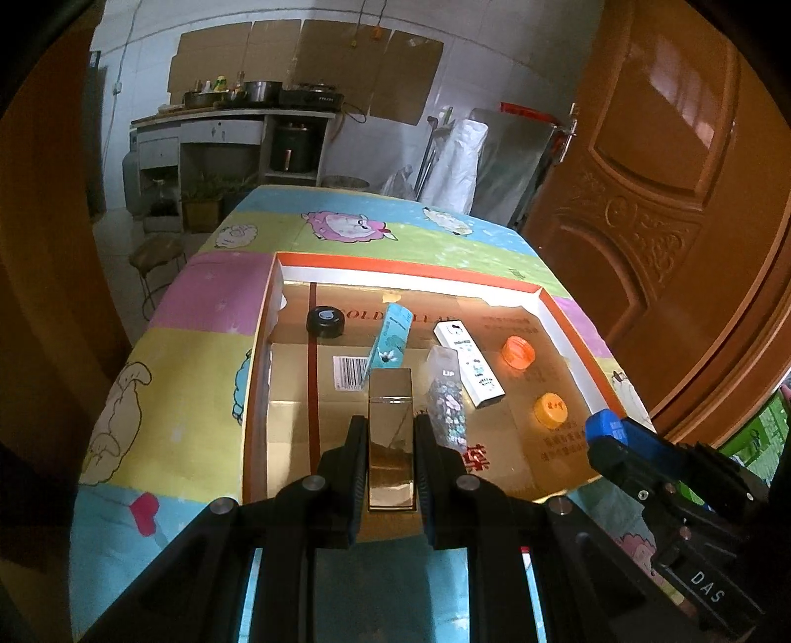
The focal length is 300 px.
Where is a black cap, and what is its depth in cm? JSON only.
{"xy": [325, 320], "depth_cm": 22.4}
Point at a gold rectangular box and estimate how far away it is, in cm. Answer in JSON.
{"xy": [391, 461], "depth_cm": 10.9}
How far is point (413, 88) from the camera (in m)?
1.413
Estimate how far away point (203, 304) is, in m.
0.226
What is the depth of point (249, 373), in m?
0.157
